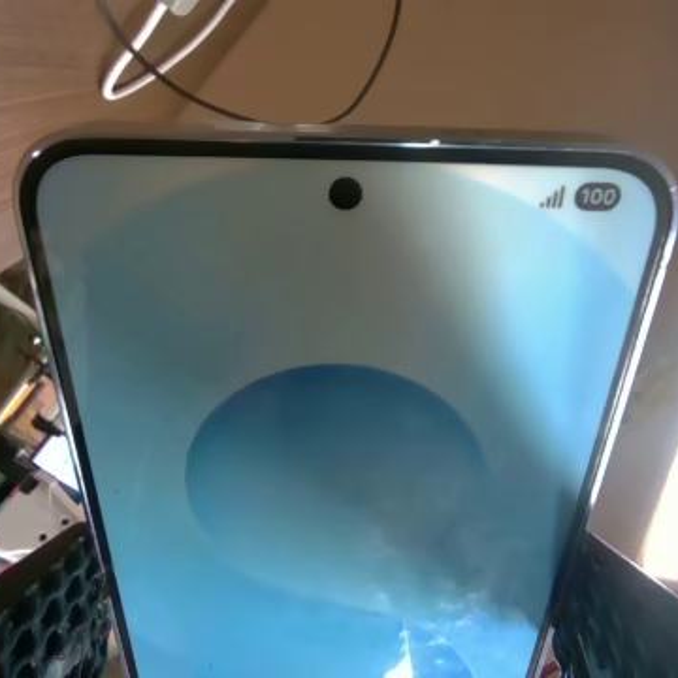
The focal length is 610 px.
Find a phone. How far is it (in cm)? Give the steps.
Location: (345, 304)
Opposite edges: (63, 403), (622, 403)
Size in the image = 622 - 63 = 559 px
Physical size ≈ 7.0 cm
Distance = focal length · physical size / size in the image = 610 · 7.0 / 559 = 7.6 cm
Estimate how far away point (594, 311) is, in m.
0.070
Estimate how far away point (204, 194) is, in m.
0.065
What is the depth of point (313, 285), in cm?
6.9
